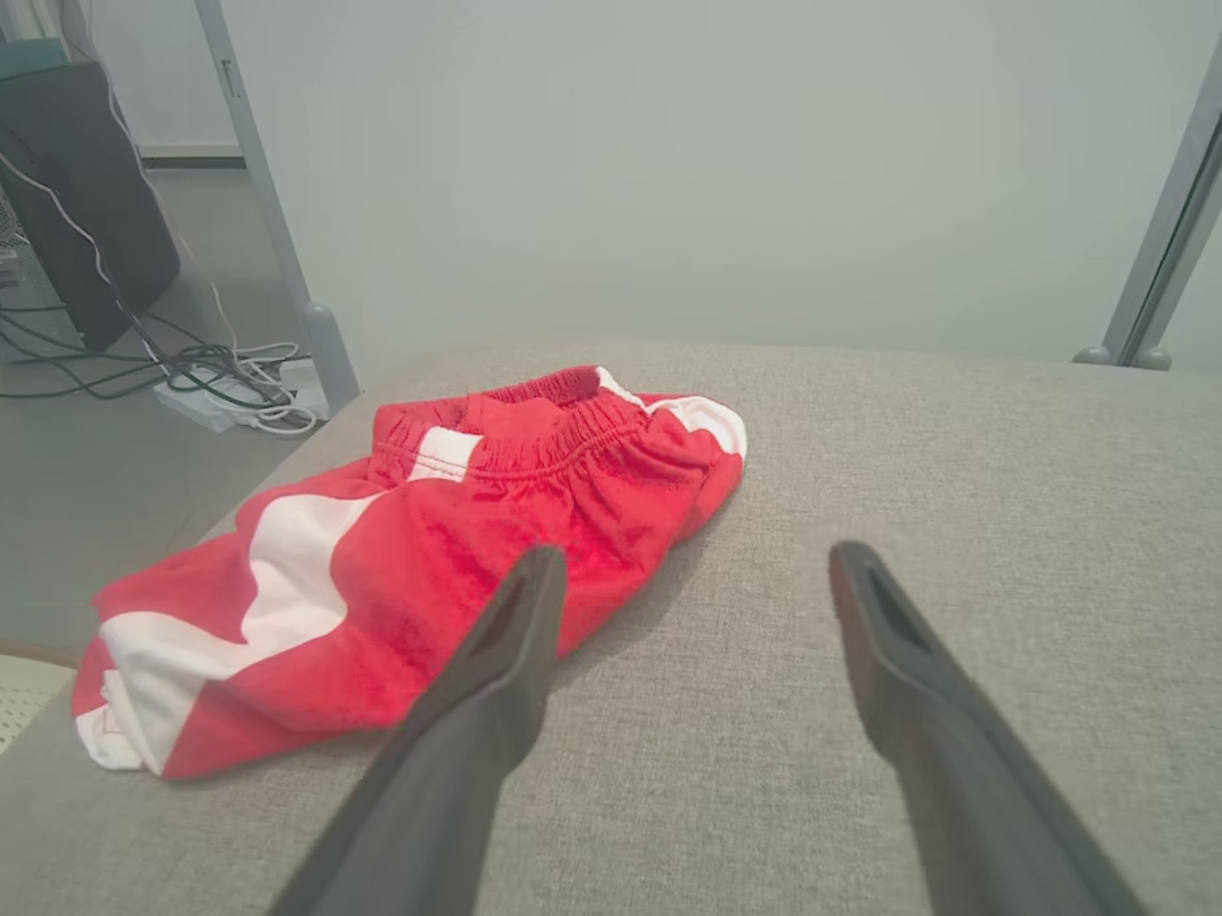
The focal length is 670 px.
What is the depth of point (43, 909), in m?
0.18
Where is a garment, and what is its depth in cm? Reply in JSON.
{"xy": [279, 637], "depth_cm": 21.1}
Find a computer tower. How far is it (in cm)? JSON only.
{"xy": [14, 259], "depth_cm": 112.4}
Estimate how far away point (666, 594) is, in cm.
25.9
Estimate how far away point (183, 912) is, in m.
0.18
